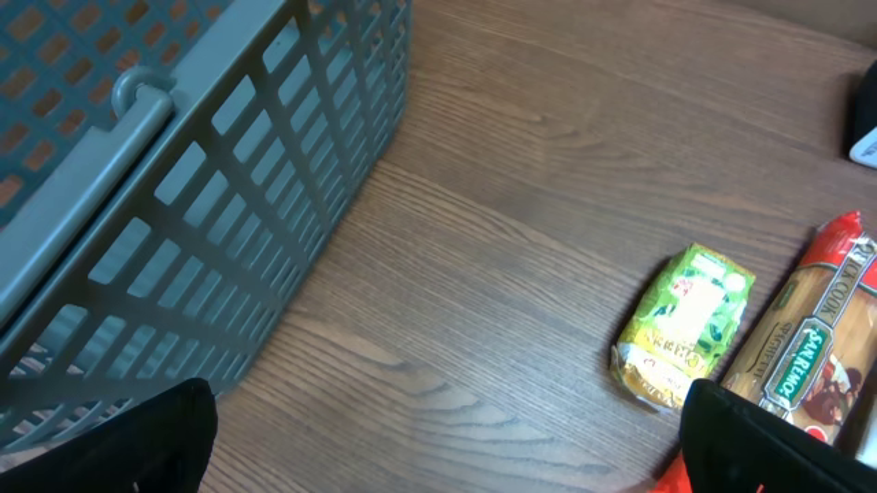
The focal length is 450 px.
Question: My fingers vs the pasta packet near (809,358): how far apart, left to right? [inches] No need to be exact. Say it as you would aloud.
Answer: eleven inches to the right

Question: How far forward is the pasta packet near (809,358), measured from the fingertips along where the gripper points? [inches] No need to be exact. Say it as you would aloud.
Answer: eight inches

